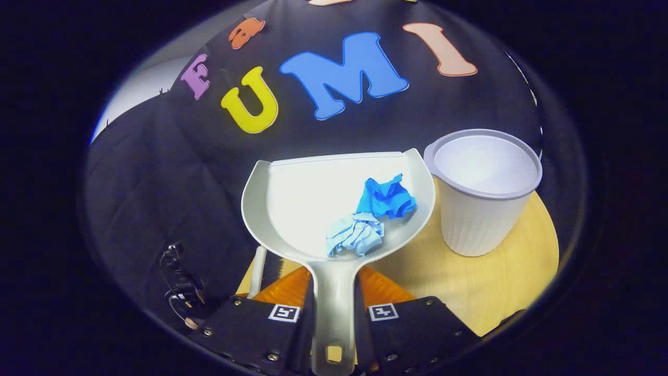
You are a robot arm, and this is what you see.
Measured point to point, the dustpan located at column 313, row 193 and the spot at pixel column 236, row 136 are 25.4 inches apart.
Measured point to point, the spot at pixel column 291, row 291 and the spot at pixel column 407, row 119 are 21.7 inches apart.
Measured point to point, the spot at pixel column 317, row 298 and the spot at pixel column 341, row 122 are 20.5 inches apart.
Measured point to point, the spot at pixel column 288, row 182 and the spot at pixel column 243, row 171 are 26.2 inches apart.
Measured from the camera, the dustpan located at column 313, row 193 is 6.7 inches away.
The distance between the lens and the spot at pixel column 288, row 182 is 7.0 inches.
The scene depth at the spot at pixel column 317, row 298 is 3.6 inches.
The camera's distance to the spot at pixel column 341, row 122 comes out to 19.3 inches.
